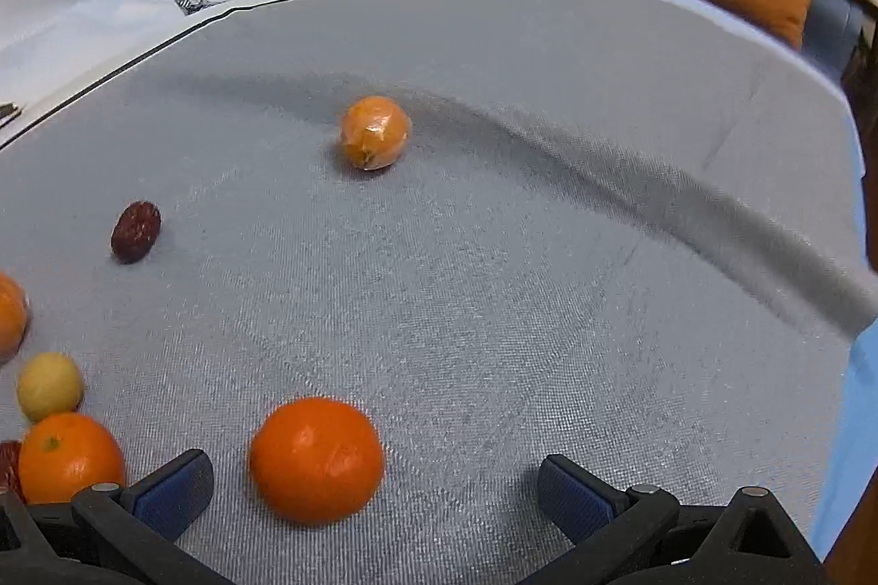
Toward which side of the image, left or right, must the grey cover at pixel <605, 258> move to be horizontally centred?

left

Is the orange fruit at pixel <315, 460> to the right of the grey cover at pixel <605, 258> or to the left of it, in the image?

left

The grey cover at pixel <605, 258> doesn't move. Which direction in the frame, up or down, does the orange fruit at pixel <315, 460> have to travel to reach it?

up

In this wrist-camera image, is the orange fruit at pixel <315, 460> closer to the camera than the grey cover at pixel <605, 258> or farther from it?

closer

